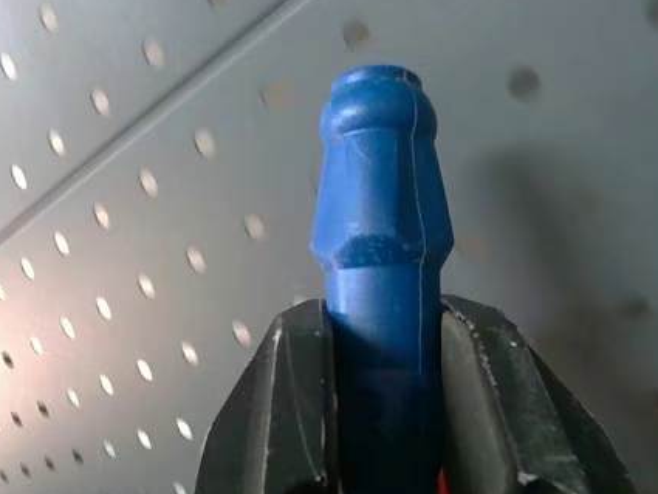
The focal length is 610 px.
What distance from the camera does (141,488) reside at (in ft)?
0.749

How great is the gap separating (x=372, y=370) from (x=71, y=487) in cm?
21.9

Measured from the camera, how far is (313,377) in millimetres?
75

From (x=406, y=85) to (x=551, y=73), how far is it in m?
0.035

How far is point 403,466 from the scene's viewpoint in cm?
8.5

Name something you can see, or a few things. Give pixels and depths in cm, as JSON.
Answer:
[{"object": "blue-handled screwdriver", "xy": [381, 296], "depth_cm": 8.8}]

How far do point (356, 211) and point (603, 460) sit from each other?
47mm

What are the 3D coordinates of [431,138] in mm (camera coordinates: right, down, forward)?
(16, -17, 99)

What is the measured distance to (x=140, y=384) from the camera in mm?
209

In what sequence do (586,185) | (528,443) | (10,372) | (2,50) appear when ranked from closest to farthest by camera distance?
(528,443) → (586,185) → (2,50) → (10,372)

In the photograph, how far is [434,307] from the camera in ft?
0.296

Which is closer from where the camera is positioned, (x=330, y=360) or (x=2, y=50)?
(x=330, y=360)

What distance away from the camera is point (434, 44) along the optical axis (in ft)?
0.400

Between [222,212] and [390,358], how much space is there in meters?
0.092

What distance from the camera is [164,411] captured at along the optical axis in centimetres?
20.7

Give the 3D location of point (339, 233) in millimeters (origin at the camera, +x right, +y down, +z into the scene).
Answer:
(2, -2, 92)

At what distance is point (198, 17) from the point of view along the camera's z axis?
5.73 inches

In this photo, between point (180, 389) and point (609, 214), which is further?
point (180, 389)
